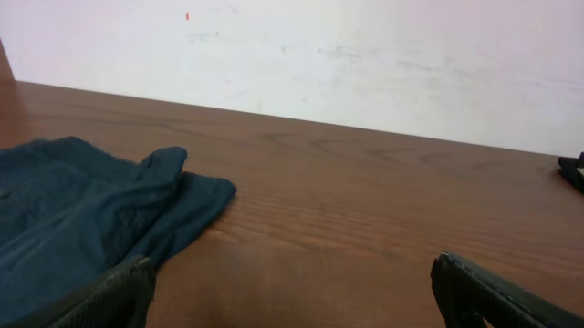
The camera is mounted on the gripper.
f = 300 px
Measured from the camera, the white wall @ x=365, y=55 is 543 mm away.
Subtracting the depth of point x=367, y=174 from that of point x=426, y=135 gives 154 mm.
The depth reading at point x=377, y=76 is 562 mm.
